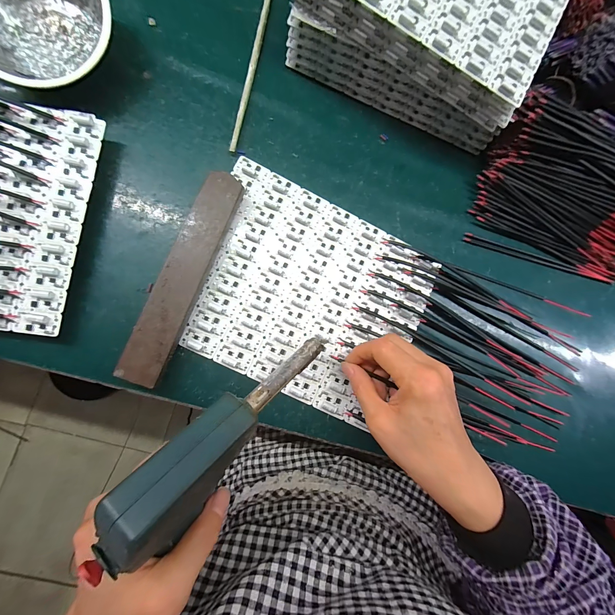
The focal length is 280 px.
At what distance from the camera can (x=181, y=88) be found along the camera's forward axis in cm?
29.2

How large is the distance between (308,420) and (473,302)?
220mm

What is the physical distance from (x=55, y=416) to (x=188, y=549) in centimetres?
95.6

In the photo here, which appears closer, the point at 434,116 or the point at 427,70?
the point at 427,70

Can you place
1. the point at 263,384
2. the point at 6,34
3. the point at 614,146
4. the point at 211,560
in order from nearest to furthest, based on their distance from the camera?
the point at 263,384 < the point at 211,560 < the point at 6,34 < the point at 614,146

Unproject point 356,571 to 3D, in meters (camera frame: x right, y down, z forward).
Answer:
(0.040, 0.213, 0.228)

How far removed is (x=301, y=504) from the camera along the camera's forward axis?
0.288m

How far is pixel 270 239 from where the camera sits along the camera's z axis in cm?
28.8

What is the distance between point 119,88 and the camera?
281 millimetres

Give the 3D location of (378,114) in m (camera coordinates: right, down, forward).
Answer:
(0.081, -0.220, 0.323)

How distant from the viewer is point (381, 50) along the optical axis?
10.60 inches

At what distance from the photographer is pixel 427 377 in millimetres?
199

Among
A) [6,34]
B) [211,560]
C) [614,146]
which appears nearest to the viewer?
[211,560]

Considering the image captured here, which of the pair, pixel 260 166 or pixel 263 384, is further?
pixel 260 166

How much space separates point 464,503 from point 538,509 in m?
0.074

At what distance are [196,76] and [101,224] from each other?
18.3 cm

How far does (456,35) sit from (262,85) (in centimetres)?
18.7

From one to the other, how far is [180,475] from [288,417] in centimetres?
14.2

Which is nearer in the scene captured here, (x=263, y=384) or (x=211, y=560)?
(x=263, y=384)

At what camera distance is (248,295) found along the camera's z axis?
279 mm

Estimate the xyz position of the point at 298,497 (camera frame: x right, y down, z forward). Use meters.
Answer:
(-0.009, 0.197, 0.293)

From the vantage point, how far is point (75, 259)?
249 millimetres

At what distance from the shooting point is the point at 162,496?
13.3 centimetres
